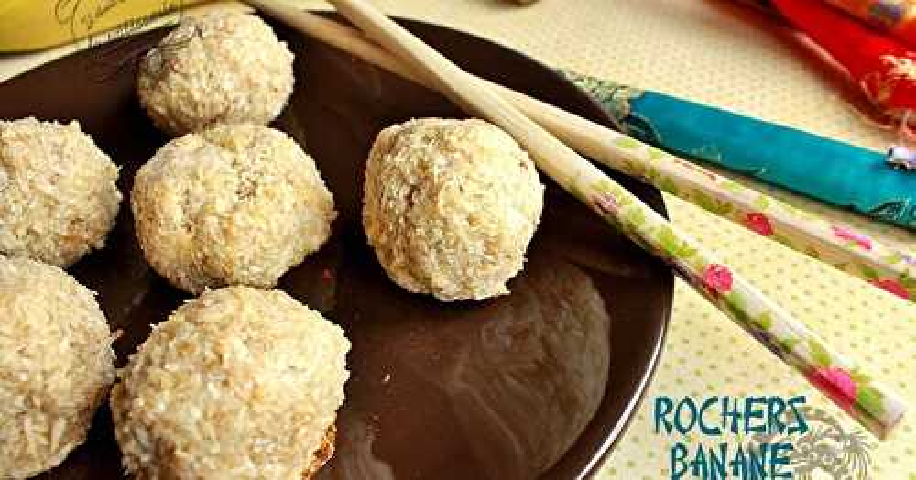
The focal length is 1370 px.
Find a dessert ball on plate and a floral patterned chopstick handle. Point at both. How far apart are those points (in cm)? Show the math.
Dessert ball on plate: pixel (229, 207), depth ≈ 28.9 cm
Floral patterned chopstick handle: pixel (746, 306), depth ≈ 27.1 cm
Gap across the image ≈ 10.7 cm
Depth gap = 28.9 - 27.1 = 1.8 cm
Total distance = √(gap across the image² + depth gap²) = √(10.7² + 1.8²) = 10.9 cm
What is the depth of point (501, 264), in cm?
28.4
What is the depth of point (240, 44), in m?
0.32
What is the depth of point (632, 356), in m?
0.27
